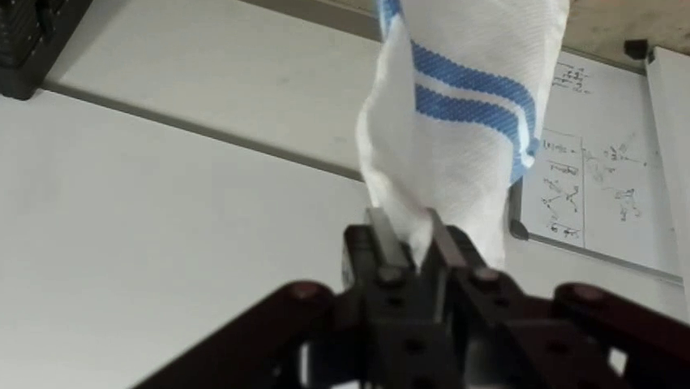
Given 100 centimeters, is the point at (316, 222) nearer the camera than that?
no
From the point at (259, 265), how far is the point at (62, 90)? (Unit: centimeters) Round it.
The distance is about 67 centimeters.
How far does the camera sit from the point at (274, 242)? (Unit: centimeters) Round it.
Approximately 129 centimeters.
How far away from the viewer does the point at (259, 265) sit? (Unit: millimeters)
Looks like 1258 millimeters.
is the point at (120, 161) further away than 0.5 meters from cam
yes
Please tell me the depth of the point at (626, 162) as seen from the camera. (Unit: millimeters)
Around 1581 millimeters.
